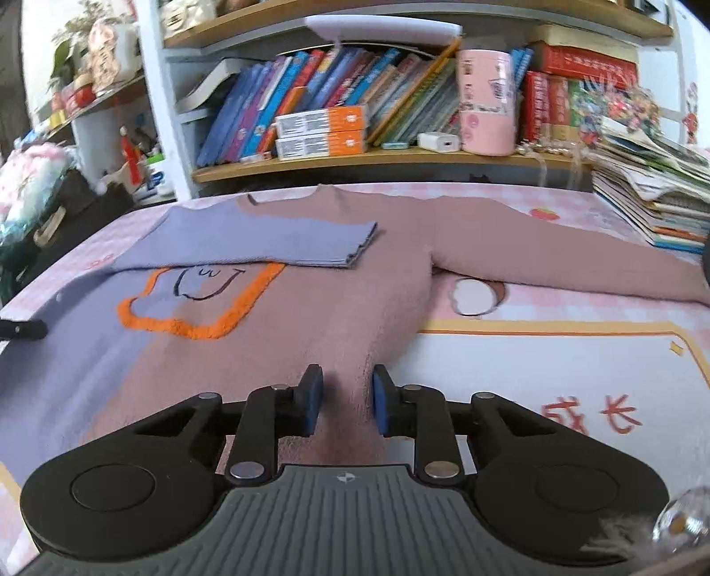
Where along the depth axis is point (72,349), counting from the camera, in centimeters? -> I'd estimate 21.0 centimeters.
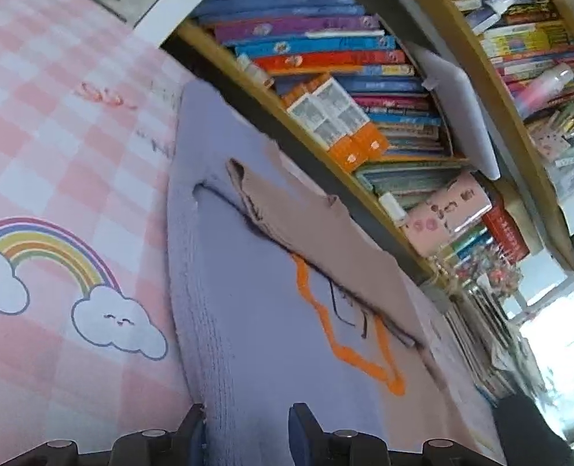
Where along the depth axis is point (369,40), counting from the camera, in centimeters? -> I'd estimate 59.8 centimeters.
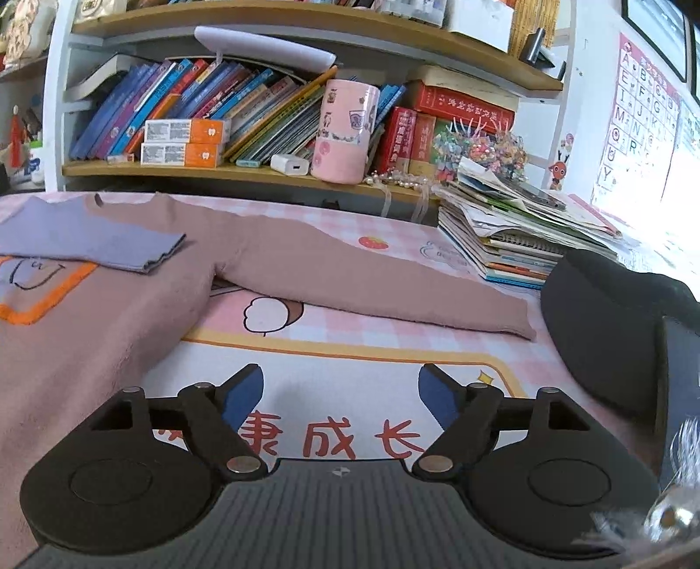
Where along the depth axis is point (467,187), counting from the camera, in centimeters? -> I'd estimate 41.8 centimeters.
